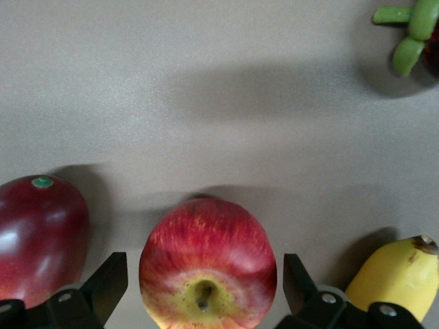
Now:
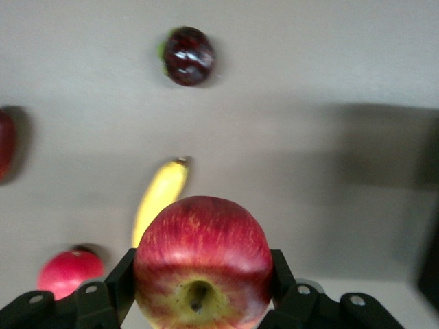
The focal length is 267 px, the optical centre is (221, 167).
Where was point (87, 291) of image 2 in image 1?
on the gripper
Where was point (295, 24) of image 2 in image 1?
out of view
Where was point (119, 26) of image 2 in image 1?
out of view
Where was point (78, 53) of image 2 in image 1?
[203, 46]
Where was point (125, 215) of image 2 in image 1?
out of view
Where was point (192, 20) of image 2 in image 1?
out of view
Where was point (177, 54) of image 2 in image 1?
out of view
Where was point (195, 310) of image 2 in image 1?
moved
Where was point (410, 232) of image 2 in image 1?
out of view
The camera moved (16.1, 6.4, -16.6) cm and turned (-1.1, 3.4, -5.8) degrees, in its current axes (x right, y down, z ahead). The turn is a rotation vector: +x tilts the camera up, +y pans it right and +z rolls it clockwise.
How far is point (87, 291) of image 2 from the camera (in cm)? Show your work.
In image 1: it moves with the camera, so can't triangulate
Estimated depth ≈ 10.8 cm
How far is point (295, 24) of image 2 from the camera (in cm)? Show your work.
In image 1: out of view, so can't triangulate
Estimated depth ≈ 31.3 cm
